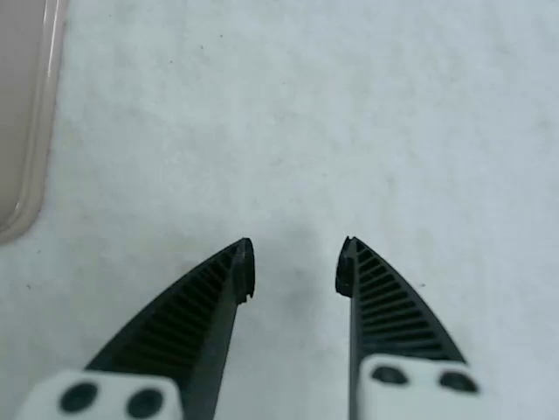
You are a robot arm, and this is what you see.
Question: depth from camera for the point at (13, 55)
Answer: about 17.3cm

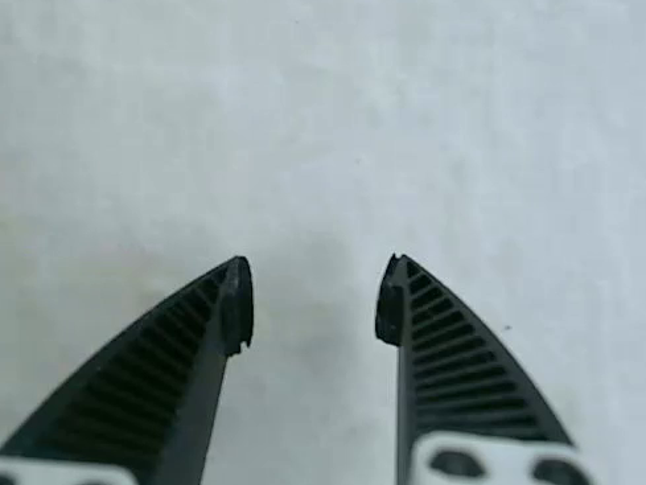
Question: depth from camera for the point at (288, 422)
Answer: about 21.1cm

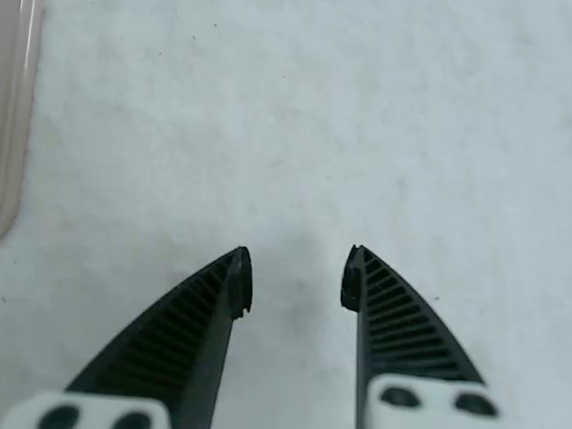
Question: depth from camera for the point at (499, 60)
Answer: about 23.6cm

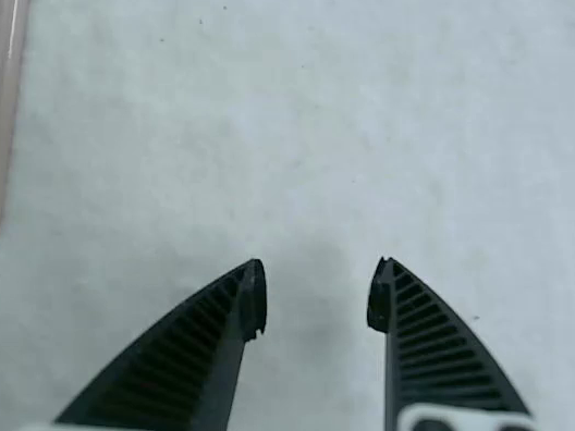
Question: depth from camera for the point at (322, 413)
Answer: about 20.6cm

